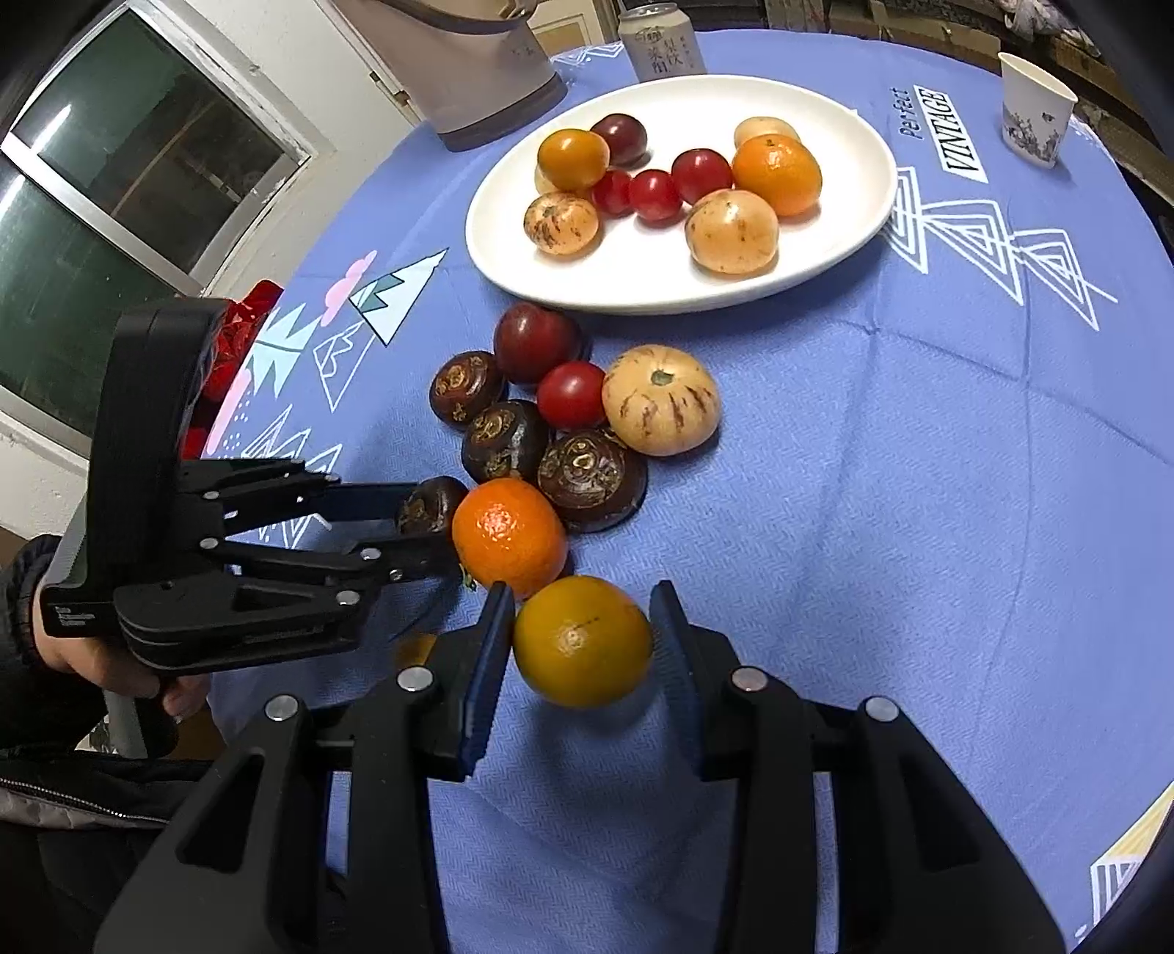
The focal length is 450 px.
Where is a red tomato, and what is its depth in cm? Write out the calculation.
Location: (572, 389)
Opposite edges: (570, 362), (571, 429)
Size in the image = √((571 - 570)² + (429 - 362)²) = 67 px
Actual size ≈ 2.8 cm
Distance = focal length × actual size / size in the image = 450 × 2.8 / 67 = 18.8 cm
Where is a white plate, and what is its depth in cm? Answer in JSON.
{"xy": [642, 269], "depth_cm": 20.9}
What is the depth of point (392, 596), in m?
0.21
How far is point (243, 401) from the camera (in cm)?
36.4
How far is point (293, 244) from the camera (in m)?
0.99
